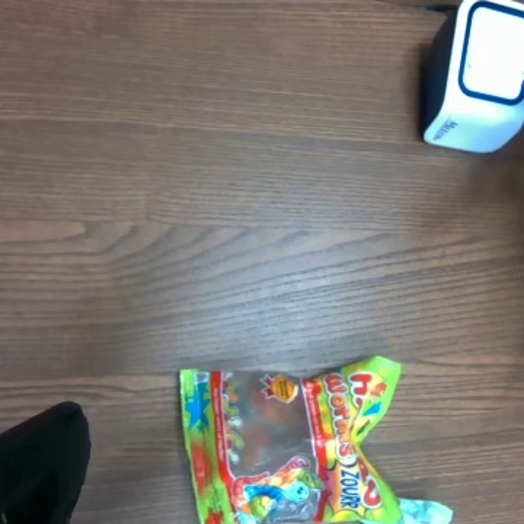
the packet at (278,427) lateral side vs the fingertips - left
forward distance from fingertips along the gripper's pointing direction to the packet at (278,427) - 19.6 centimetres
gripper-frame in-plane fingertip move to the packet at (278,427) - left 4.0 centimetres; down 19.7 centimetres
